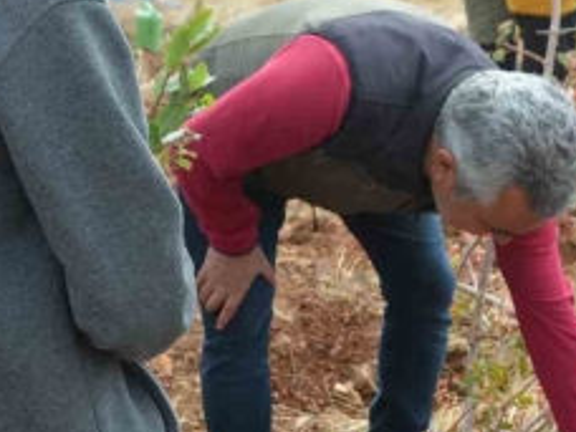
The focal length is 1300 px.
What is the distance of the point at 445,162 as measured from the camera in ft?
6.18

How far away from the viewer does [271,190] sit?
231 cm

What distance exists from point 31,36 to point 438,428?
1.98 meters

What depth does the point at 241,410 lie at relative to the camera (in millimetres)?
2290

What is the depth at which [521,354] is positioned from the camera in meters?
2.68

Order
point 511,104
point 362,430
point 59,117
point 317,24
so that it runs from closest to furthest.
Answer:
1. point 59,117
2. point 511,104
3. point 317,24
4. point 362,430

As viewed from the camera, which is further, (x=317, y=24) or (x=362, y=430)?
(x=362, y=430)

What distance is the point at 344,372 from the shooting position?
356 cm

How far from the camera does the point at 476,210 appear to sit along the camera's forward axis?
6.17 feet

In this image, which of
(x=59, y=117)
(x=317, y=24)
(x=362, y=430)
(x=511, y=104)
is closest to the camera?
(x=59, y=117)

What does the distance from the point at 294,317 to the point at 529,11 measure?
215 cm

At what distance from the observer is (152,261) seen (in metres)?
1.28

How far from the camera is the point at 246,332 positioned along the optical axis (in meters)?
2.30

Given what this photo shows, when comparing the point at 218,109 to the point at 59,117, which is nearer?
the point at 59,117

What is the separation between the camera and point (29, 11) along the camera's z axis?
116cm

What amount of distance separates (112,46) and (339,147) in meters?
0.84

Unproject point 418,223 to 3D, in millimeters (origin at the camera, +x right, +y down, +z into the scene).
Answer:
(244, 14, 2436)

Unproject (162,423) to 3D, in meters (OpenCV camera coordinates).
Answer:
(-0.14, 0.23, 1.48)

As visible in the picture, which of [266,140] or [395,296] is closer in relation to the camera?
[266,140]

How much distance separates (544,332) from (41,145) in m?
1.15

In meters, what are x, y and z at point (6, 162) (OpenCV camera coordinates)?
(-0.25, -0.05, 1.24)

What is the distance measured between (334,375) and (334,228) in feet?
4.53

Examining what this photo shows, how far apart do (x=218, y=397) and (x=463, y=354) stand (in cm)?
144
